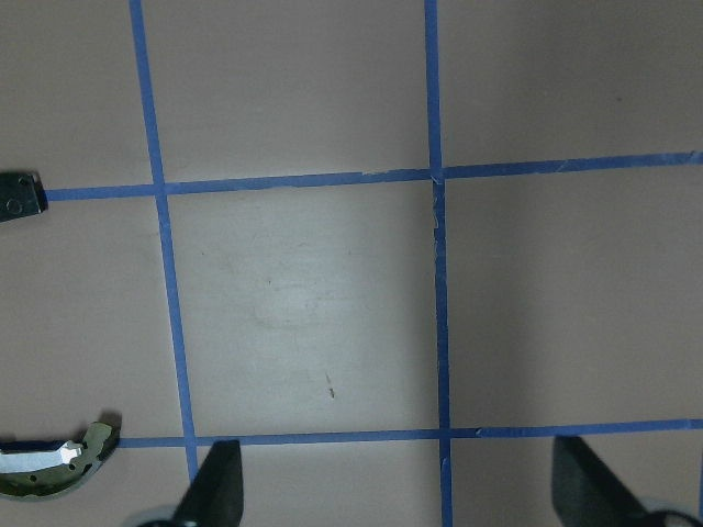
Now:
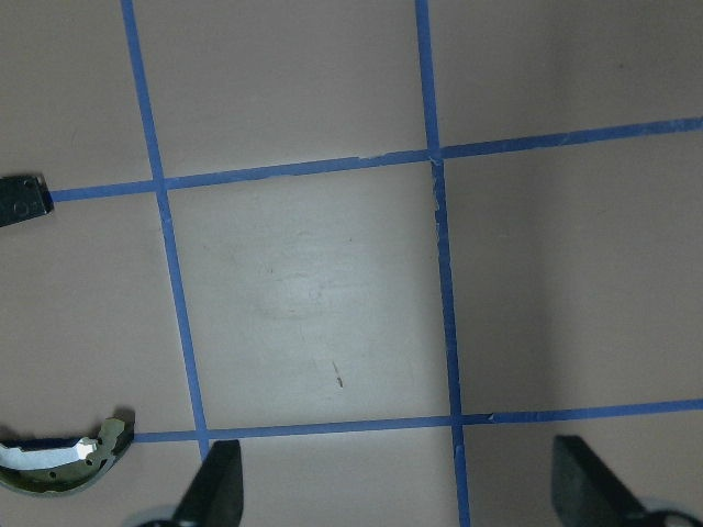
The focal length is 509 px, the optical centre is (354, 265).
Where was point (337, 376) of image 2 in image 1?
[329, 386]
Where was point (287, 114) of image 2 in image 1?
[293, 126]
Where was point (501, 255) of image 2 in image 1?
[496, 274]
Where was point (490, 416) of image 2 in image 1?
[477, 431]
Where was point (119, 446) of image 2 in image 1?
[104, 451]
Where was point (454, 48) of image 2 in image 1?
[460, 72]
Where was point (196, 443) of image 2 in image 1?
[183, 449]
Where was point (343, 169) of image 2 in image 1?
[345, 183]
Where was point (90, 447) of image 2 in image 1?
[75, 451]
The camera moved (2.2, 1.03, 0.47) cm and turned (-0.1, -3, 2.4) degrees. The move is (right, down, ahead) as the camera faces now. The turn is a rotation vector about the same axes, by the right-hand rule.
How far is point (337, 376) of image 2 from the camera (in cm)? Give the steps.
Match in image 1: (329, 386)
Lens distortion: small
Without the rotation = (329, 386) rotated by (0.1, 3, -2.4) degrees = (361, 385)
Parallax in x = 361 − 337 = 24 px
Pixels from centre = 361 − 354 = 7 px
Depth = (focal length × move right − pixels from centre × move ahead) / parallax = (509 × 2.2 − 7 × 0.47) / 24 = (1119.8 − 3.29) / 24 = 1116.51 / 24 = 46.5 cm
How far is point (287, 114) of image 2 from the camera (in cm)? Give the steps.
Match in image 1: (293, 126)
Lens distortion: small
Without the rotation = (293, 126) rotated by (0.1, 3, -2.4) degrees = (314, 128)
Parallax in x = 314 − 287 = 27 px
Pixels from centre = 314 − 354 = -40 px
Depth = (focal length × move right − pixels from centre × move ahead) / parallax = (509 × 2.2 − (-40) × 0.47) / 27 = (1119.8 − (-18.8)) / 27 = 1138.6 / 27 = 42.2 cm
